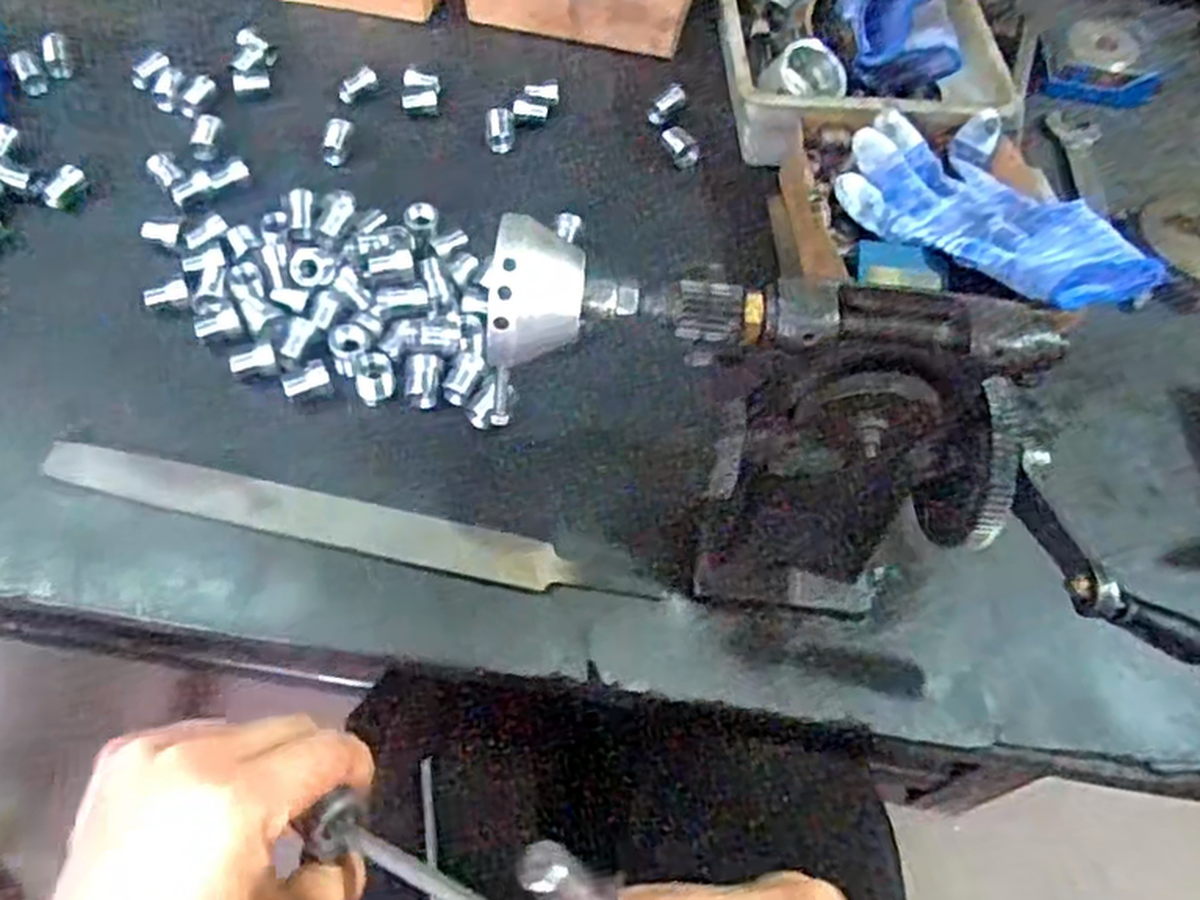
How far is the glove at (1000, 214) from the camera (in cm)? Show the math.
Edges: (851, 139), (1168, 273)
Actual span ≈ 19.7 cm
Apparent span = √((1168 − 851)² + (273 − 139)²) = 344 px
Focal length ≈ 900 px
Depth = focal length × actual span / apparent span = 900 × 19.7 / 344 = 51.5 cm
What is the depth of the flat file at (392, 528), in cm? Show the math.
Edges: (41, 461), (665, 592)
Actual span ≈ 30.5 cm
Apparent span = √((665 − 41)² + (592 − 461)²) = 638 px
Depth = focal length × actual span / apparent span = 900 × 30.5 / 638 = 43.0 cm
